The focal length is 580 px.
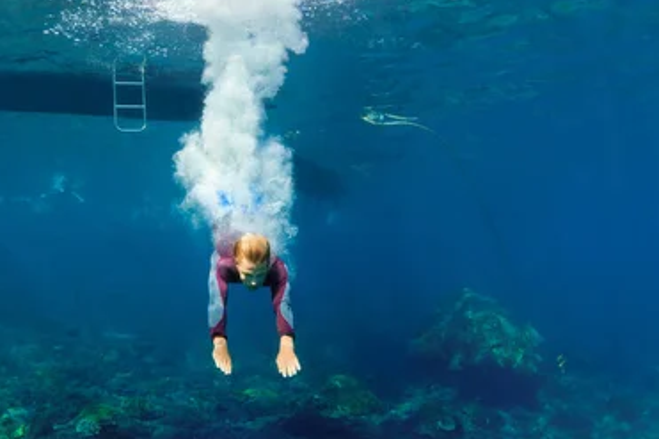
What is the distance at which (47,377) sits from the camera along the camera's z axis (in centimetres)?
1592

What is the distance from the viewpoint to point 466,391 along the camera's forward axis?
61.6 feet

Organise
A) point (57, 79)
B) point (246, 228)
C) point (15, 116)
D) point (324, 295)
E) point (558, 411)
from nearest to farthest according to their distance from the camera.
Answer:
point (246, 228)
point (57, 79)
point (558, 411)
point (15, 116)
point (324, 295)

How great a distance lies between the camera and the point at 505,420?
1696cm

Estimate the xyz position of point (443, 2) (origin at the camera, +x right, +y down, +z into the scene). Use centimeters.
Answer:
(311, -611, 1715)

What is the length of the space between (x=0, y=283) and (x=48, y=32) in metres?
29.1

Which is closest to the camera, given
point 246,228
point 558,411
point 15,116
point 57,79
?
point 246,228

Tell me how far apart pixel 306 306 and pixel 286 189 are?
892cm

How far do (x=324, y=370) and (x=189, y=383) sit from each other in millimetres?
5040

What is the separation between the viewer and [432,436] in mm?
14304

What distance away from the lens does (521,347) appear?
783 inches

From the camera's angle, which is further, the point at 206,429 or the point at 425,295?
the point at 425,295

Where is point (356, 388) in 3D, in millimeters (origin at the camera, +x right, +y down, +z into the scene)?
(680, 4676, 16185)

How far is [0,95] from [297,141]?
78.0ft

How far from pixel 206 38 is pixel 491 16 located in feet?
28.9

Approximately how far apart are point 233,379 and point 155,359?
3.83 meters

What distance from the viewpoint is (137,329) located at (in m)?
27.3

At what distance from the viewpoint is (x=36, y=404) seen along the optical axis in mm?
13542

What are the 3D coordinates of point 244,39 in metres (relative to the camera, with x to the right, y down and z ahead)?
(-2.54, -5.24, 16.91)

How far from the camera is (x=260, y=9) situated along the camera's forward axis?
1489 centimetres

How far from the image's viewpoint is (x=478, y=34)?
20.7 meters

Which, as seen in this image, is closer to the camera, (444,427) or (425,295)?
(444,427)

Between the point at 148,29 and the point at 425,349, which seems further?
the point at 425,349
